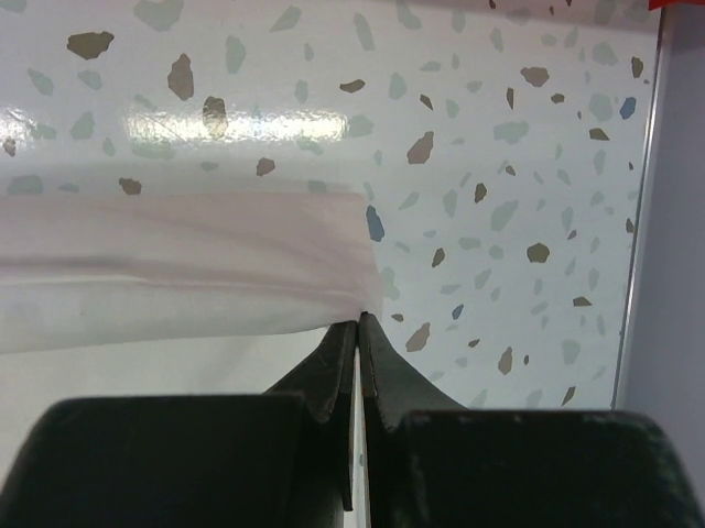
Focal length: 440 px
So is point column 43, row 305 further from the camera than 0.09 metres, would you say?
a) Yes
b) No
a
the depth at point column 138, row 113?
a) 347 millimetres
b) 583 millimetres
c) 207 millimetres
c
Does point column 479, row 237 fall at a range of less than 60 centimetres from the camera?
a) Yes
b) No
a
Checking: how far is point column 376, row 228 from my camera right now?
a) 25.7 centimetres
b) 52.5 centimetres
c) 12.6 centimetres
a
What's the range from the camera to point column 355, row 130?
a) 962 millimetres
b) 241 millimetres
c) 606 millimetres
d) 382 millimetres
b
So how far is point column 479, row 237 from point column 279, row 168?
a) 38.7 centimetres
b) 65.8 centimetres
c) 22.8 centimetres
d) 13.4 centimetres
d
